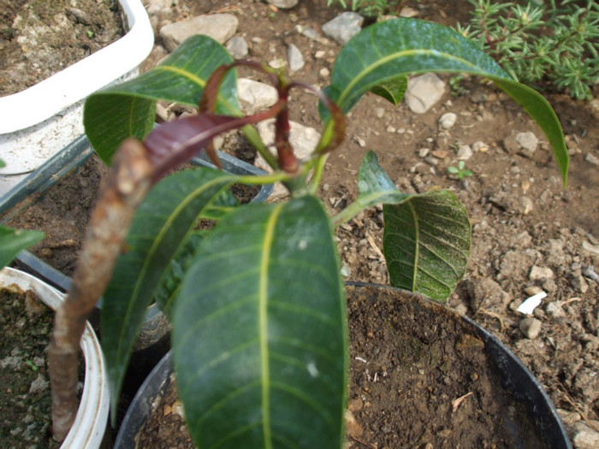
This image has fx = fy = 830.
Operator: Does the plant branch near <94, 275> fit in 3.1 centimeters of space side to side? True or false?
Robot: True.
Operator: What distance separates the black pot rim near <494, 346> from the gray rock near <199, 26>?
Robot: ~543 millimeters
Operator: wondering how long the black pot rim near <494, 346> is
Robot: I make the black pot rim near <494, 346> about 254 millimeters.
